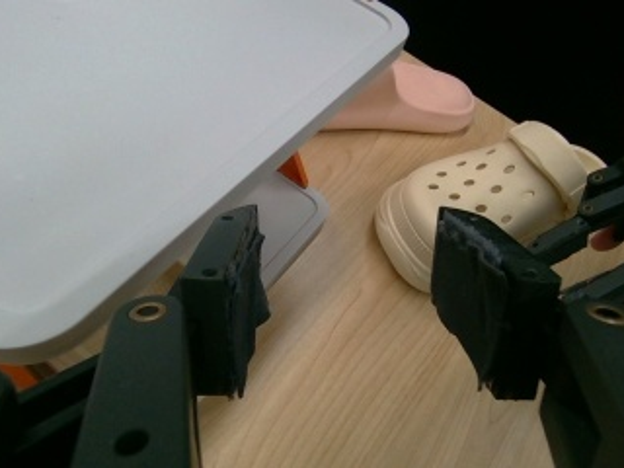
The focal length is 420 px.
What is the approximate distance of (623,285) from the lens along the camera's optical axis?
210 millimetres

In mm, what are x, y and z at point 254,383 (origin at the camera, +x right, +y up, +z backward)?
(-38, -97, -275)

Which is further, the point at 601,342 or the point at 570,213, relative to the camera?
the point at 570,213

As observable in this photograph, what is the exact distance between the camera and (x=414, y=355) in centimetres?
31.3

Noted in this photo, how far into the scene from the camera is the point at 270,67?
186 millimetres

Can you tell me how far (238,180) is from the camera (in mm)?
145

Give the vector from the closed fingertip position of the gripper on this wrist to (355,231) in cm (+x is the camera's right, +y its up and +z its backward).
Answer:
(2.9, 0.5, -25.5)

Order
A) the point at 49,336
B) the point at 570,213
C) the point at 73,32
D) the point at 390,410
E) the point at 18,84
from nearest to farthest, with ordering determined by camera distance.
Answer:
the point at 49,336 < the point at 18,84 < the point at 73,32 < the point at 390,410 < the point at 570,213

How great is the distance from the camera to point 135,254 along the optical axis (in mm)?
121

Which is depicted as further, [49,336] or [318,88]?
[318,88]

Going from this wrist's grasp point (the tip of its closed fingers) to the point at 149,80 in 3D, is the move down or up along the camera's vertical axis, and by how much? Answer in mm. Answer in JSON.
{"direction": "up", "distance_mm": 62}

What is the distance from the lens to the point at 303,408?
0.274m

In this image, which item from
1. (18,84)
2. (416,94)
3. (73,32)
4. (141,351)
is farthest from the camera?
(416,94)

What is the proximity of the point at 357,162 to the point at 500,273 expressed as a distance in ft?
1.137

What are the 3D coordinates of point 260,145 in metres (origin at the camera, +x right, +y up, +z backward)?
(-0.019, 0.033, -0.156)

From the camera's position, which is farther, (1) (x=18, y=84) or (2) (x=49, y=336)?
(1) (x=18, y=84)

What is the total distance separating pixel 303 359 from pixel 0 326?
212 mm

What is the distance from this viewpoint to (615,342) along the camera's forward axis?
0.209 feet

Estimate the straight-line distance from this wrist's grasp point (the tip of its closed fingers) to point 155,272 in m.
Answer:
0.057

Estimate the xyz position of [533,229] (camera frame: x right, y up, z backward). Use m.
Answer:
(0.172, 0.004, -0.331)

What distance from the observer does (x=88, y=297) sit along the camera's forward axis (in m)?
0.111

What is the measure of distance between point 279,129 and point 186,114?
36 mm

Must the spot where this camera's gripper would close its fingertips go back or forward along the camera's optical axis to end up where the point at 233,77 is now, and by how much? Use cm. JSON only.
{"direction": "forward", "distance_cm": 6.5}

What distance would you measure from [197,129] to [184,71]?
0.111 feet

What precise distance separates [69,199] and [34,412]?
81mm

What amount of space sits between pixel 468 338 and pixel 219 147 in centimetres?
10.7

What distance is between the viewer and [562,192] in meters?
0.320
